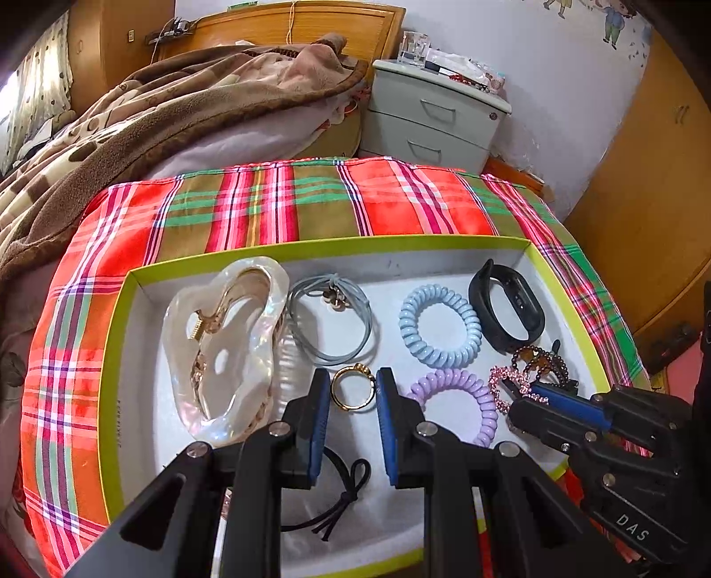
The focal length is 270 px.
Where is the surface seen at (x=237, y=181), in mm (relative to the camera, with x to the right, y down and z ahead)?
(-103, -112, 212)

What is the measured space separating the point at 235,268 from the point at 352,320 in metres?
0.069

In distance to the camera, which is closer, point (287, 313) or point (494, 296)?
point (287, 313)

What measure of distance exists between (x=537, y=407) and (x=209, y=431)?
146 mm

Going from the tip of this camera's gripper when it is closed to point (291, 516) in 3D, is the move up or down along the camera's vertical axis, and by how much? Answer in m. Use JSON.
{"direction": "down", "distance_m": 0.058}

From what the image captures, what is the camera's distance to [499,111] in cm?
52.6

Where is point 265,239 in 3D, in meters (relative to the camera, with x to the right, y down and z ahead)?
(-0.059, -0.045, 0.177)

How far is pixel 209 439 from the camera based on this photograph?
76mm

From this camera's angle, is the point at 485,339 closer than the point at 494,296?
Yes

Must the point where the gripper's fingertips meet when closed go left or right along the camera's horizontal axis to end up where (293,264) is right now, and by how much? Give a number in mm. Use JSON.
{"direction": "left", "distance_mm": 31}

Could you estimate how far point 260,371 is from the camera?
0.300 ft

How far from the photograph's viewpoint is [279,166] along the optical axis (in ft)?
0.754

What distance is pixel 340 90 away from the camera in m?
0.468

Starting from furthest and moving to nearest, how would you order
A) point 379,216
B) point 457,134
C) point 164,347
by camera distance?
point 457,134, point 379,216, point 164,347

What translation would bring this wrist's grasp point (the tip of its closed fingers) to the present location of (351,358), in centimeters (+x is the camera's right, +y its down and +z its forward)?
(0.0, -0.8, 0.8)

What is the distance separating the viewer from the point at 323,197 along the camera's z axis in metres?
0.200

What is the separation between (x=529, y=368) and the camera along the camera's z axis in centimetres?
14.5

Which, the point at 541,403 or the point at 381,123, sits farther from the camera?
the point at 381,123

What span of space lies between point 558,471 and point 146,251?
32.1 cm

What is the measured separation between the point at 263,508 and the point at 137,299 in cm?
13.3

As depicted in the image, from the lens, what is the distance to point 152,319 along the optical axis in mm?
130

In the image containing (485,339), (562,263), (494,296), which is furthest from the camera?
(562,263)

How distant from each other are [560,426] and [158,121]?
550 millimetres

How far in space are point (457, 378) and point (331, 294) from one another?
8.5 cm

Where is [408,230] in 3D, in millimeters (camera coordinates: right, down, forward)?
(43, -57, 198)

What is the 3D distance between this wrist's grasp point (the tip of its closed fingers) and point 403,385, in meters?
0.028

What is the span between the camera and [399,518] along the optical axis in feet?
0.319
